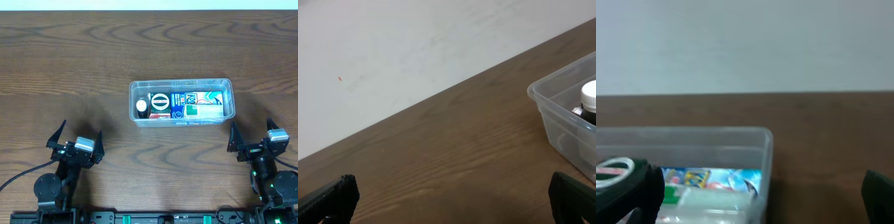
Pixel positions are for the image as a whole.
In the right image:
How far back from the lens is the surface at (x=825, y=52)?
(a) 53.7 cm
(b) 35.8 cm
a
How far back from the lens is the pale wall near (x=764, y=43)?
(a) 33.5 cm
(b) 56.2 cm
(c) 20.0 cm
(d) 12.0 cm
b
How far back from the lens is the surface at (x=875, y=204)?
(a) 8.1 cm
(b) 5.3 cm
a
How far back from the lens is the surface at (x=720, y=21)?
(a) 115.1 cm
(b) 80.5 cm
(c) 56.3 cm
c
How far back from the lens is the surface at (x=835, y=62)?
(a) 54.3 cm
(b) 103.2 cm
(c) 28.6 cm
(d) 196.1 cm
a
How far back from the lens is the surface at (x=788, y=158)?
(a) 68.5 cm
(b) 36.2 cm
(c) 19.1 cm
b
